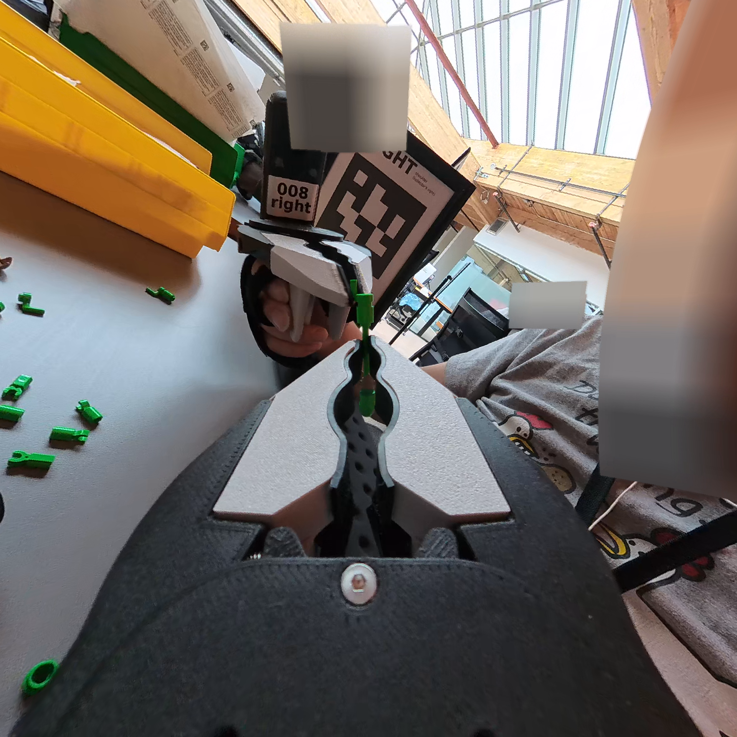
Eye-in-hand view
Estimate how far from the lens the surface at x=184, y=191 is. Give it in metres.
It's roughly 0.345 m from the lens.
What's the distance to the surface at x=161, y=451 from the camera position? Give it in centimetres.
It's about 18.4 cm away.
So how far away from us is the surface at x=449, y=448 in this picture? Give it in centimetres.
The surface at x=449, y=448 sits about 7.9 cm away.
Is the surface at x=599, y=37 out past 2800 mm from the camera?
yes
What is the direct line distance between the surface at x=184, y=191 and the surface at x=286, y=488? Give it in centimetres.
About 40.2 cm apart.
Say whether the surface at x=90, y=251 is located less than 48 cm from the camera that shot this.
yes
